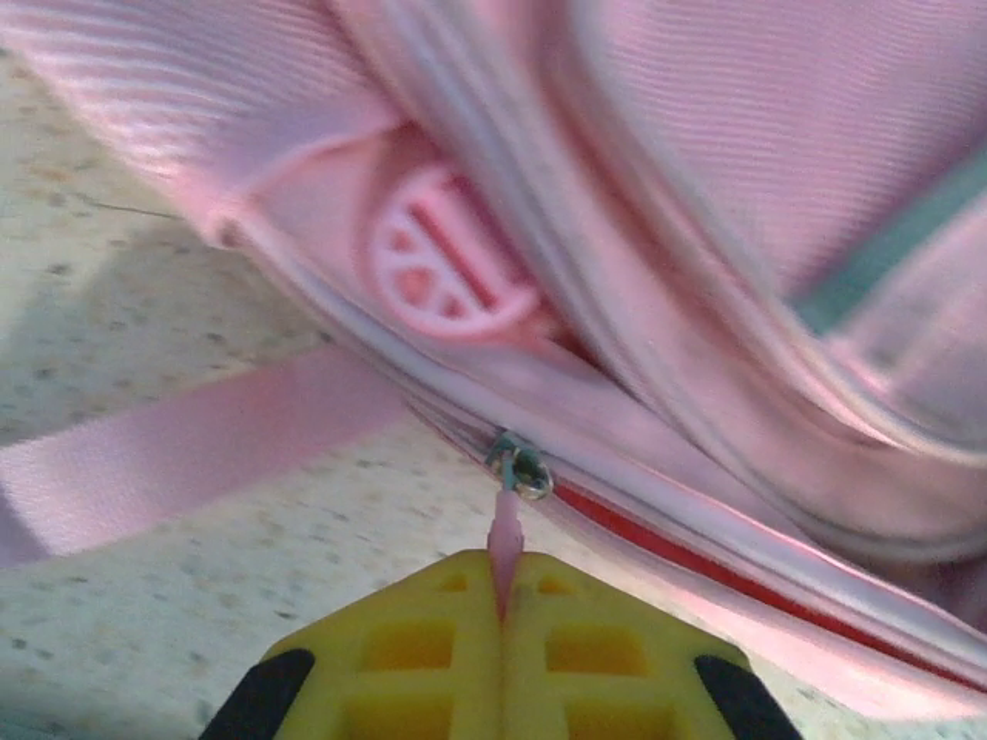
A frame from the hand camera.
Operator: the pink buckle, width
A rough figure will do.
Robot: About 24 millimetres
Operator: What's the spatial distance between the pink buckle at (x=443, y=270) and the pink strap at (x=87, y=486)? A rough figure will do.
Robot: About 81 millimetres
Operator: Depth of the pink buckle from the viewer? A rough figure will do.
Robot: About 111 millimetres
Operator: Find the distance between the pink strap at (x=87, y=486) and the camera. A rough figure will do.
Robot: About 116 millimetres
